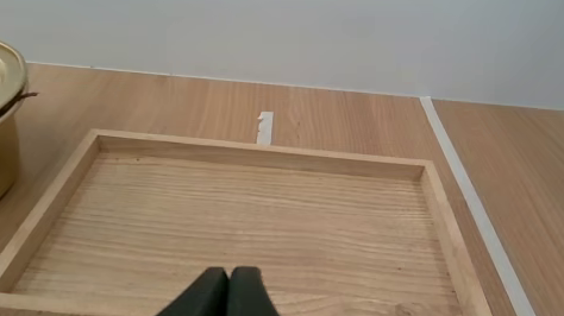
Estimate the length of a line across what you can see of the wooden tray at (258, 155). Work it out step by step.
True span ≈ 26.0 cm
Edge pixels: (18, 229), (475, 271)
Apparent span = √((475 − 18)² + (271 − 229)²) = 459 px
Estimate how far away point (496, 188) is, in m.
0.370
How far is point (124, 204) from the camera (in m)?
0.305
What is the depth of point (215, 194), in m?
0.322
